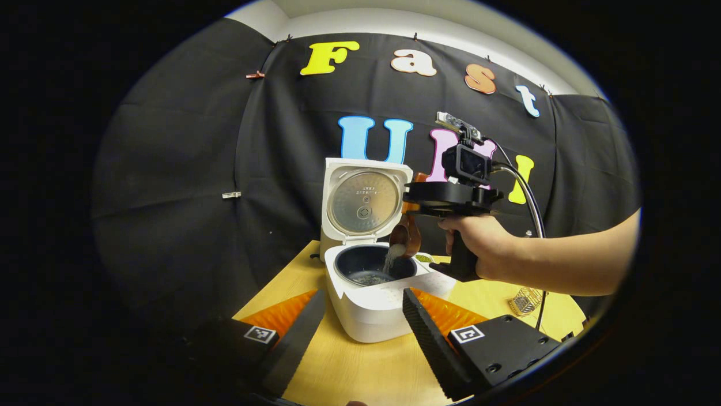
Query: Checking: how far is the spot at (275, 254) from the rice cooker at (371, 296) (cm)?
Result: Best guess: 81.8 cm.
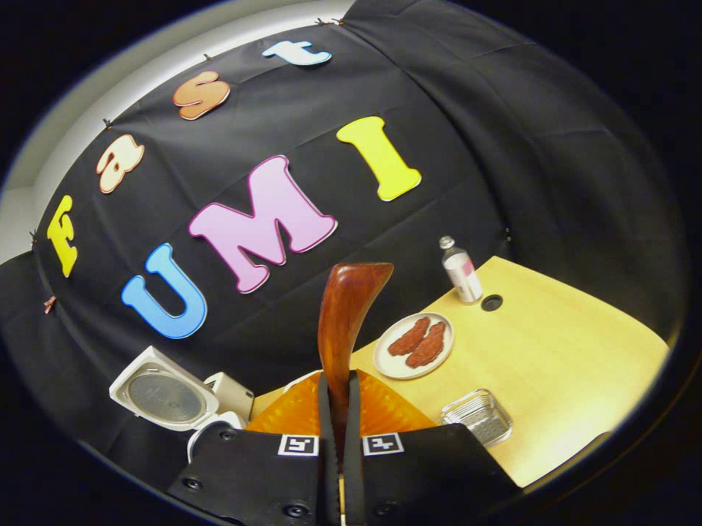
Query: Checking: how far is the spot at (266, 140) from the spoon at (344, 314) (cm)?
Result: Best guess: 64.5 cm.
